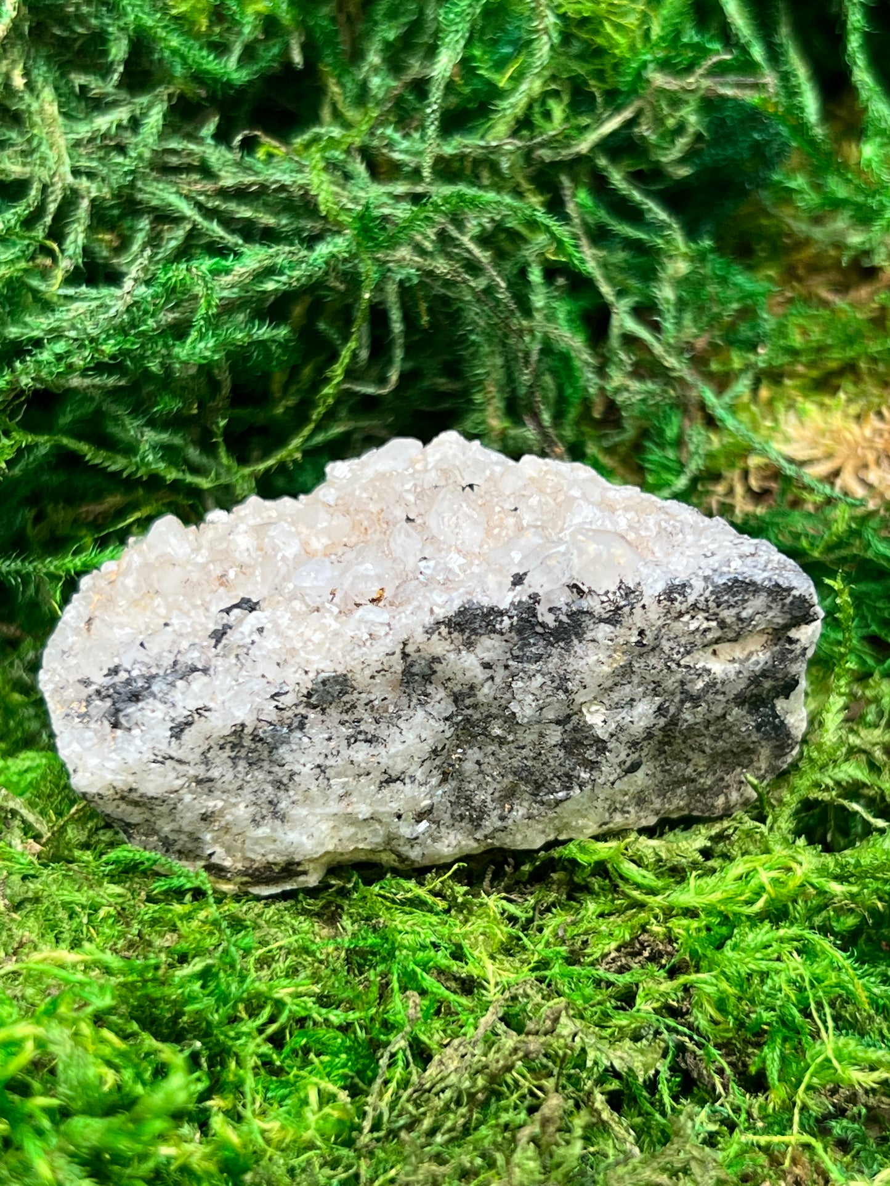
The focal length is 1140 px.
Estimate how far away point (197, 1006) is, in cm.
11.5
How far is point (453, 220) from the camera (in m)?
0.151
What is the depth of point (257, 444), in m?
0.165
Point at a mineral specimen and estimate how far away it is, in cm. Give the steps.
Position in the image: (426, 665)
Endpoints: (47, 700), (818, 629)
Size in pixels = √((818 - 47)² + (700 - 629)²) = 774 px
Physical size ≈ 8.8 cm
Depth = focal length × physical size / size in pixels = 1140 × 8.8 / 774 = 13.0 cm
